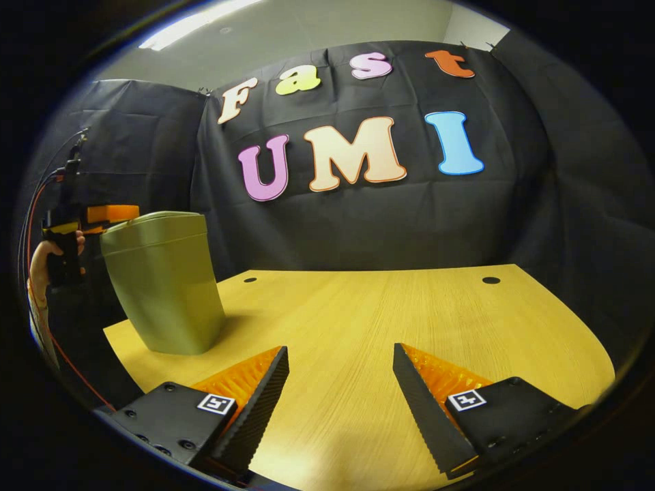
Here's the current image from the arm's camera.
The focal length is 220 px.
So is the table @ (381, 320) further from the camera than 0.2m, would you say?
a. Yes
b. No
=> a
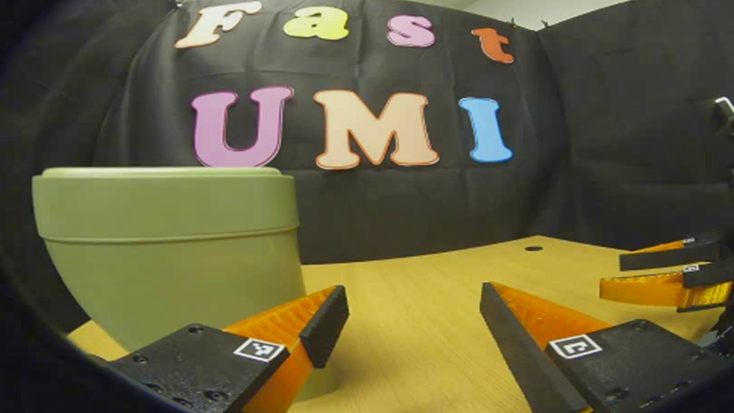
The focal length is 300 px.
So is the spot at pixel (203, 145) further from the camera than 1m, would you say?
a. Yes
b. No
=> b
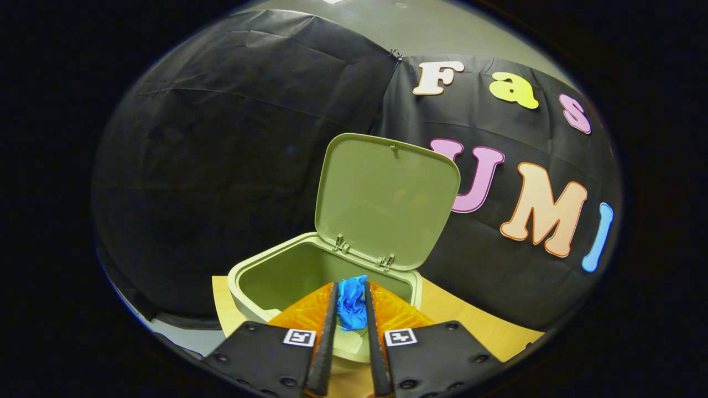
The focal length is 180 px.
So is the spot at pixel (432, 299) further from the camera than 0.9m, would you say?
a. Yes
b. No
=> b
